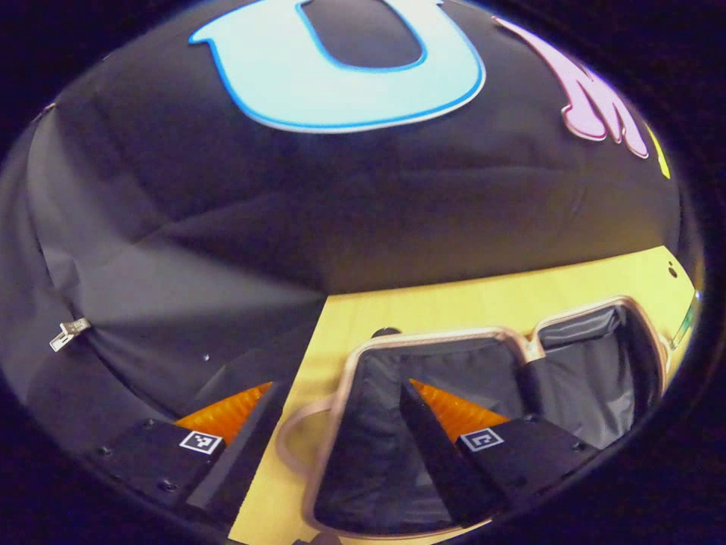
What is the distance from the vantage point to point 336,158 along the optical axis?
0.251m

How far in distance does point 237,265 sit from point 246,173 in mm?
177

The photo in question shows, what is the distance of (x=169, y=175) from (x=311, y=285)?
323mm

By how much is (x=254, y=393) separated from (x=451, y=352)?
23.9cm

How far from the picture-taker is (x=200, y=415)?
0.077 m

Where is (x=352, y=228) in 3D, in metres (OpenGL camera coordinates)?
(-0.014, 0.068, -0.327)

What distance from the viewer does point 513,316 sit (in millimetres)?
350

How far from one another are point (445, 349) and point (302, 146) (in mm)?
321

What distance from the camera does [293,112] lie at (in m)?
0.200

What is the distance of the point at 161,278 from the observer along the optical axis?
1.113 feet

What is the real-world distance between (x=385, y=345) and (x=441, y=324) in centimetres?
12.9

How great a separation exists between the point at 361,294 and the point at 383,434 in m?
0.309

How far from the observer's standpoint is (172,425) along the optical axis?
2.26 inches

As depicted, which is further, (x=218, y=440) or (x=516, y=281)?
(x=516, y=281)

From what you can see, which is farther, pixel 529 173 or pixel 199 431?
pixel 529 173

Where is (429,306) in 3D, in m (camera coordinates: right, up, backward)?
(0.115, -0.067, -0.412)

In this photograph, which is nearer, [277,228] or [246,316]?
[277,228]

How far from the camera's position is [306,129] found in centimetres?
21.7

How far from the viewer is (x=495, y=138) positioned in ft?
0.698

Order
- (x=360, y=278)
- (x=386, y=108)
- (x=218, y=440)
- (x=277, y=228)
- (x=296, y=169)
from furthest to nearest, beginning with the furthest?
1. (x=360, y=278)
2. (x=277, y=228)
3. (x=296, y=169)
4. (x=386, y=108)
5. (x=218, y=440)

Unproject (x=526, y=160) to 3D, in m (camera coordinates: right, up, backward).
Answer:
(0.211, 0.160, -0.225)

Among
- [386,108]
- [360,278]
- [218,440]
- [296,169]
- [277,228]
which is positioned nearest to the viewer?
[218,440]

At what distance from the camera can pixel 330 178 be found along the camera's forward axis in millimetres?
270
